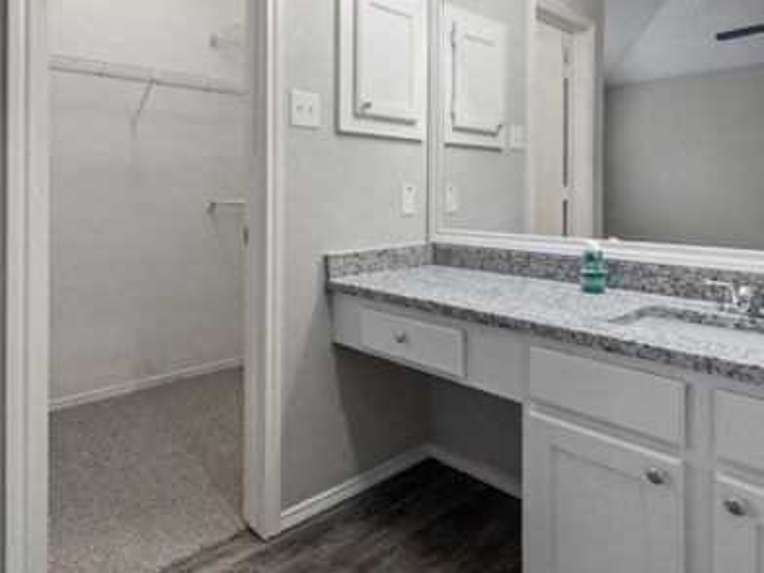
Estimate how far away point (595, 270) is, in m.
1.63
